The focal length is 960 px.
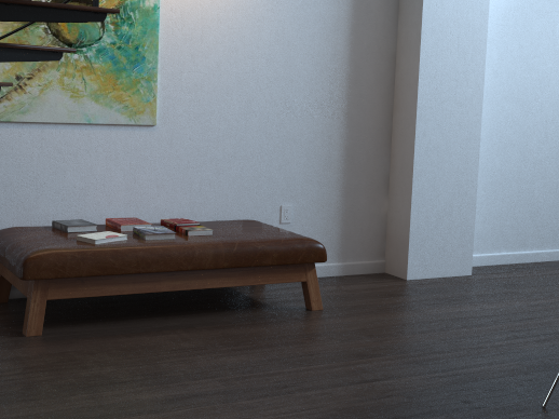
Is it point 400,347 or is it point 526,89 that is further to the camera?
point 526,89

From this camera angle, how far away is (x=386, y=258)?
714 centimetres

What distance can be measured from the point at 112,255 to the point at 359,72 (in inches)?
98.4

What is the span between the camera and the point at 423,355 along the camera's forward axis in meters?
4.95

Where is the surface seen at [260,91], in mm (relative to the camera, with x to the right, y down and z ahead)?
(-125, -801, 6512)

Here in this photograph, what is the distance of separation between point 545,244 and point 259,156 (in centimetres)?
280

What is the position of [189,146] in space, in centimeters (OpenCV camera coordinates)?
(-58, -41, 633)

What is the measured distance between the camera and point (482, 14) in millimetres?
6916

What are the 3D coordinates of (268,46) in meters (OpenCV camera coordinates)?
(-0.07, -1.10, 6.49)

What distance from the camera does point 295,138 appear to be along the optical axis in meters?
6.68

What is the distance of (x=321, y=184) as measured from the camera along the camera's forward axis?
6.83 m

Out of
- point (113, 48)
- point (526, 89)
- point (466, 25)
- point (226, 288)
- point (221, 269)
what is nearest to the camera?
point (221, 269)

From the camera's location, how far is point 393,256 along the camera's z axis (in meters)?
7.07

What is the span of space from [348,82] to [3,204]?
2486 millimetres

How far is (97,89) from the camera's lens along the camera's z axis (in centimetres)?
600

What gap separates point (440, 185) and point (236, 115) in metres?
1.61

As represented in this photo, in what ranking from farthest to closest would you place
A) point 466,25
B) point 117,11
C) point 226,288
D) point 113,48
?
point 466,25 → point 226,288 → point 113,48 → point 117,11

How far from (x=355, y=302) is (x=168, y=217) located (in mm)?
1338

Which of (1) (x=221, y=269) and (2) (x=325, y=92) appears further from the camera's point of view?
(2) (x=325, y=92)

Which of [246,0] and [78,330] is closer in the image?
[78,330]

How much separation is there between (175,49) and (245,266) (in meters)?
1.55

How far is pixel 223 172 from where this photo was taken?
21.2ft

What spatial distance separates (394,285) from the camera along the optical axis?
671cm
